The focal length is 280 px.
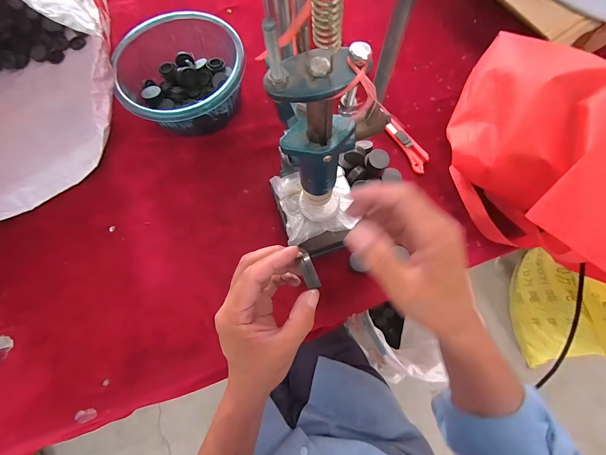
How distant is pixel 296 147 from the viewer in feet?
0.814

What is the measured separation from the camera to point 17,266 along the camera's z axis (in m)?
0.435

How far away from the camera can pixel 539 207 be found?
0.315 m

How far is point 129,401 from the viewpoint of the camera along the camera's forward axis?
391 mm

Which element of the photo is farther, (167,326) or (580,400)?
(580,400)

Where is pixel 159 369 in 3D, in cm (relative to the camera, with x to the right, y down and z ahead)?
(-20.6, 20.5, 40.5)

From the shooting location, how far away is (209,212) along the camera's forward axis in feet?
1.542

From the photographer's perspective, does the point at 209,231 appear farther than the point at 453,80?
No

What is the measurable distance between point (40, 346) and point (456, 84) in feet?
2.637

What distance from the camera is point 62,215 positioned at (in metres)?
0.461

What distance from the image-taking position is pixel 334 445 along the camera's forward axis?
385 mm

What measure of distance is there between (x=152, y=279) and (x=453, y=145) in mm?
490

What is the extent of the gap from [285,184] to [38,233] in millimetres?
401

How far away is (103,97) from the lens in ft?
1.402

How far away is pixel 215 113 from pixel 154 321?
34.1cm

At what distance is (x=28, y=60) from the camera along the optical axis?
1.843 ft

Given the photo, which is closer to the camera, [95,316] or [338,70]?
[338,70]

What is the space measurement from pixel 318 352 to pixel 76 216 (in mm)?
464

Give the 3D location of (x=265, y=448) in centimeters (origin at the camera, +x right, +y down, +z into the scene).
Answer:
(-5.5, 32.6, 41.3)

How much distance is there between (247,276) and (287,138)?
0.423 feet

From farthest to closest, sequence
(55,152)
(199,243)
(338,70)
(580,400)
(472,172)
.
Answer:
(580,400) → (55,152) → (199,243) → (472,172) → (338,70)

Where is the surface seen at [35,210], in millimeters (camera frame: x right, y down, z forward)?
(-443, -29, 463)

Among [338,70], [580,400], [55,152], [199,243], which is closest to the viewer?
[338,70]
